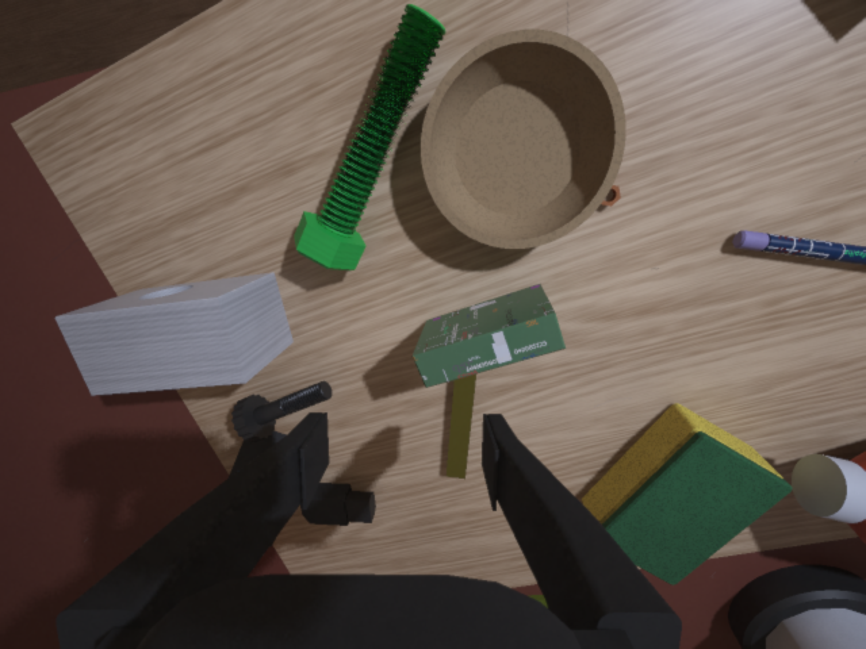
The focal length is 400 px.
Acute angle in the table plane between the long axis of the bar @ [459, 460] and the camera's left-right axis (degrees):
87
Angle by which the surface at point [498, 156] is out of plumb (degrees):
90
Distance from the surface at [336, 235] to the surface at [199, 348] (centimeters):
8.6
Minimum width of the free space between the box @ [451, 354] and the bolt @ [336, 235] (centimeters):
4.8
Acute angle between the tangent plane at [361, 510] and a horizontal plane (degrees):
1
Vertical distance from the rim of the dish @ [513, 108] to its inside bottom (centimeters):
1.9
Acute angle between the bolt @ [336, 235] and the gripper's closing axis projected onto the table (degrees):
62
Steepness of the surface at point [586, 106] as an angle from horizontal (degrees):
57
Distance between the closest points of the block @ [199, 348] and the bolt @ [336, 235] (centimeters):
3.1
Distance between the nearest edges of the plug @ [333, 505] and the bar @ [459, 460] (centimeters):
5.4
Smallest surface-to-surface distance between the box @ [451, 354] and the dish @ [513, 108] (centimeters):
2.5
